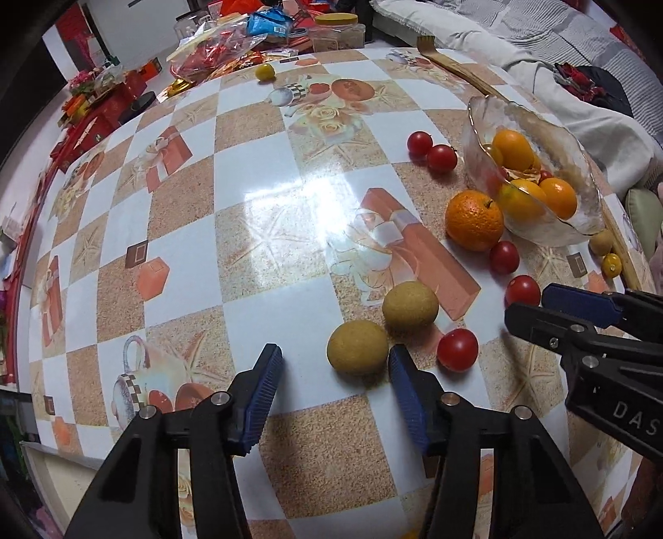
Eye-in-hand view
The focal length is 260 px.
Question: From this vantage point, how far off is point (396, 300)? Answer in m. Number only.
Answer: 0.114

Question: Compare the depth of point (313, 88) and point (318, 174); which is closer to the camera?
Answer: point (318, 174)

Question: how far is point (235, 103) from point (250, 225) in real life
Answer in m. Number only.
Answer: 0.169

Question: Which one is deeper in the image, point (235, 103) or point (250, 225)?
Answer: point (235, 103)

